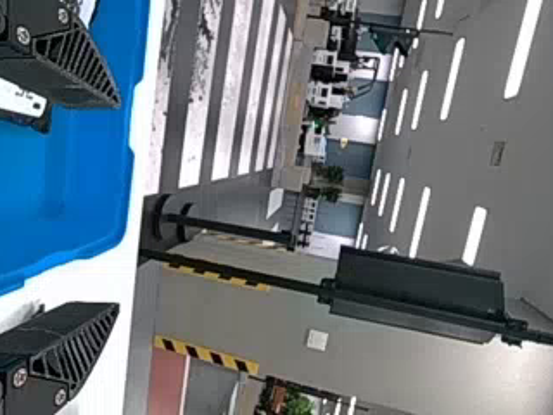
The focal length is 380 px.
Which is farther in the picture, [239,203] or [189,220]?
[239,203]

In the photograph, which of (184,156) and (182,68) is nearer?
(182,68)

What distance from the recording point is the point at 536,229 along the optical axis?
10.215ft

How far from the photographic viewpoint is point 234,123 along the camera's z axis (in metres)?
3.762

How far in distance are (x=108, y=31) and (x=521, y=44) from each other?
15.590 feet

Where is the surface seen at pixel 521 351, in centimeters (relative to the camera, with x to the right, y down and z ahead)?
(147.2, 87.4, 234.1)

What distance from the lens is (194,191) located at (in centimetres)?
303.7

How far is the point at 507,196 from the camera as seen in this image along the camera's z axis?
3.719 m

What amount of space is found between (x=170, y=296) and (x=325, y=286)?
4.571 feet

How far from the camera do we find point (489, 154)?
429.9 cm

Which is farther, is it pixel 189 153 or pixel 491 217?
pixel 491 217

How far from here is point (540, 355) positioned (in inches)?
91.60

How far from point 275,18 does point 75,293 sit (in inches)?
191.87

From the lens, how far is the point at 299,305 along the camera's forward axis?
8.251ft

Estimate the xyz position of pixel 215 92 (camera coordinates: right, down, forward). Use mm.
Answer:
(-511, -952, 3062)

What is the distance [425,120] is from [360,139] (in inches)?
209.21

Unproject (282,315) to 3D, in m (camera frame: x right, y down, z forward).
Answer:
(0.036, 0.732, 2.541)

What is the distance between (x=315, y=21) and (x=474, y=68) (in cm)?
273.4

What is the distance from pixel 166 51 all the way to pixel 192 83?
455 millimetres

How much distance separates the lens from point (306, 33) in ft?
21.650

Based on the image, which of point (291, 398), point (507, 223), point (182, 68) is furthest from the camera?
point (291, 398)

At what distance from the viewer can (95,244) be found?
41.4cm

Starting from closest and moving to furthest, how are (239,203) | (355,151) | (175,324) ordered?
(175,324), (239,203), (355,151)
